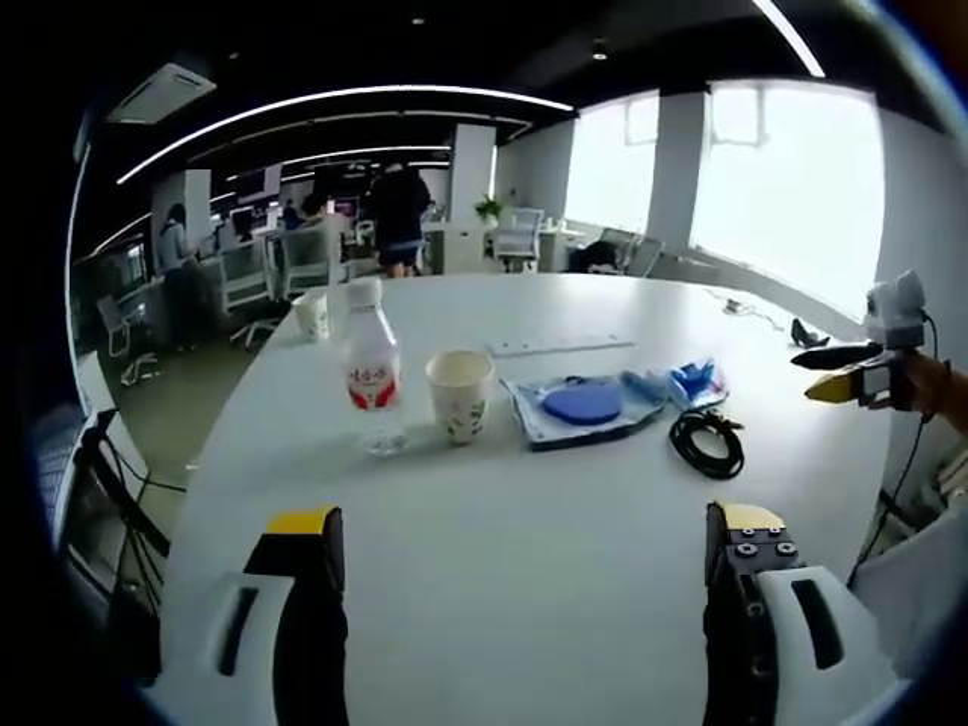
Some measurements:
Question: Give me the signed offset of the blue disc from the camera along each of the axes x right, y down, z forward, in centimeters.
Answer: (9.1, 4.0, 39.9)

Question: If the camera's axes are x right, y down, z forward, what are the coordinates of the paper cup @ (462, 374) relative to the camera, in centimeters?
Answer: (-5.7, 0.1, 34.7)

